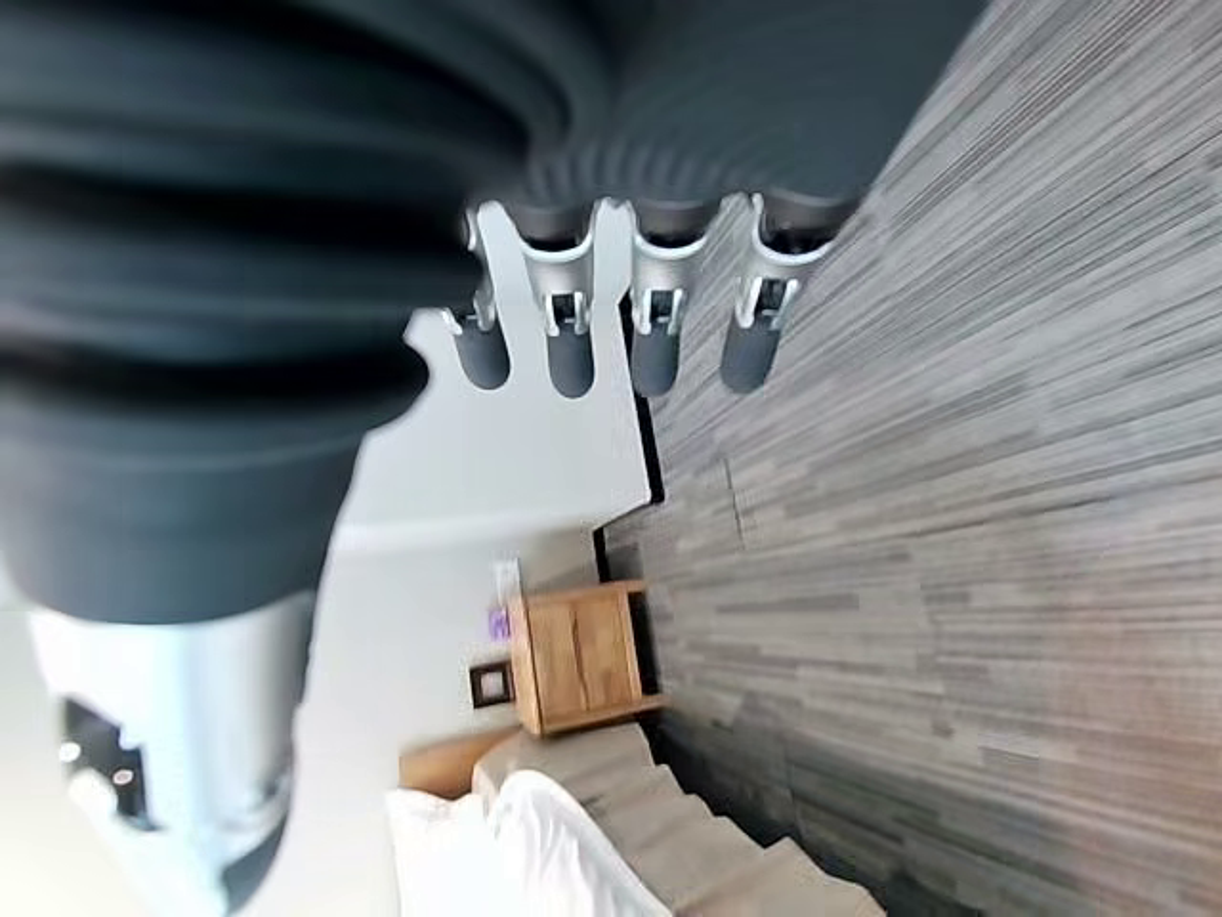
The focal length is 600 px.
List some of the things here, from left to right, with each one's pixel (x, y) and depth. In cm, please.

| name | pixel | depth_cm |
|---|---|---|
| dark picture frame | [491, 684] | 191.9 |
| purple object | [497, 618] | 196.5 |
| bed | [506, 822] | 120.1 |
| white pillow | [537, 851] | 107.1 |
| wooden nightstand | [573, 652] | 172.9 |

